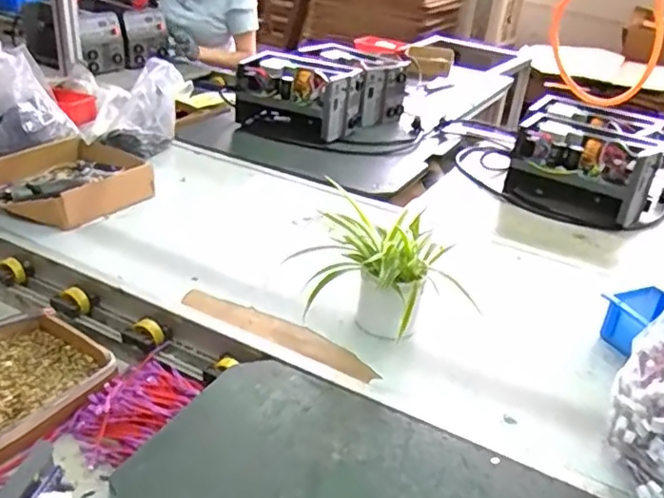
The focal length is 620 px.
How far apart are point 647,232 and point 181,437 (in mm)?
1036

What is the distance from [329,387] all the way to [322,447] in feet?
0.353

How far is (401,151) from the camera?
1541 mm

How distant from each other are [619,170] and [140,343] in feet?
3.372

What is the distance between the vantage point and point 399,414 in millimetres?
752

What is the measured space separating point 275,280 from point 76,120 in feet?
2.538

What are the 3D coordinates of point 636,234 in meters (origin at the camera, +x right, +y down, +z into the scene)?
(0.628, -0.030, 1.273)

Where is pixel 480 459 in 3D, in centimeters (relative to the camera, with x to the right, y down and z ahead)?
(16.8, 23.8, 69.8)

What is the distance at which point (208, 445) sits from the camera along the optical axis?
694 mm

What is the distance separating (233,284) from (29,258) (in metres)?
0.353

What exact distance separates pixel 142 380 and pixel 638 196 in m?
1.006

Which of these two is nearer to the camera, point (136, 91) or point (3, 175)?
point (3, 175)

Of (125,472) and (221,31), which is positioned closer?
(125,472)

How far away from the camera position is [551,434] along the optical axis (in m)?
0.743

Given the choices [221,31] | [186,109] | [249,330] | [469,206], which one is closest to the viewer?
[249,330]

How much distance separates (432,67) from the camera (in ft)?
7.353

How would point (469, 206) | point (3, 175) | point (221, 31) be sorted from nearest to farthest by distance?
point (3, 175)
point (469, 206)
point (221, 31)

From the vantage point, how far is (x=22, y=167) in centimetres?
121.3

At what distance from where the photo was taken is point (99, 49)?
193.1 cm

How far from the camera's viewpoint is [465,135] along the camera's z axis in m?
1.694

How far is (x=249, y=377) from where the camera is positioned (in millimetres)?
779

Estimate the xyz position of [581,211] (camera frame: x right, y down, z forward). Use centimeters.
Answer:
(53.8, -8.1, 133.1)

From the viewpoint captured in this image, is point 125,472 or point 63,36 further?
point 63,36
